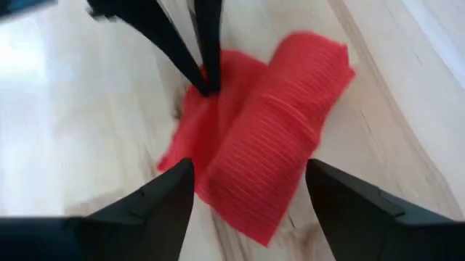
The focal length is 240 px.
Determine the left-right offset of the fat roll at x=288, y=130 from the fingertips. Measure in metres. Right by 0.015 metres.
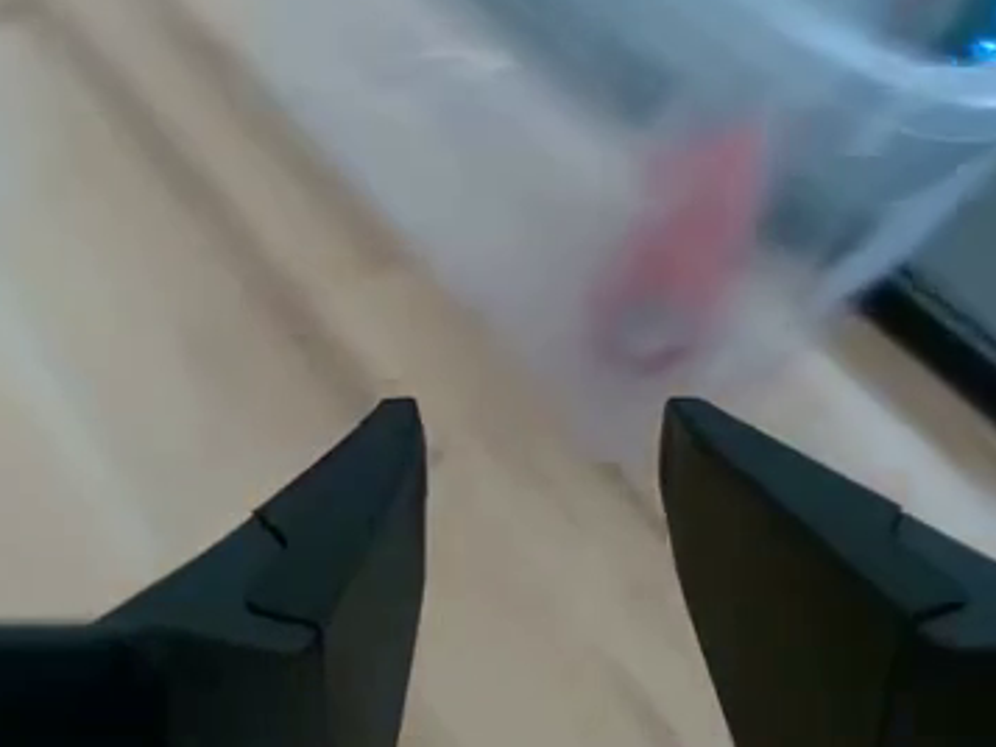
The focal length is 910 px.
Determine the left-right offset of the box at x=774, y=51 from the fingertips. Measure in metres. Right by 0.048 metres.
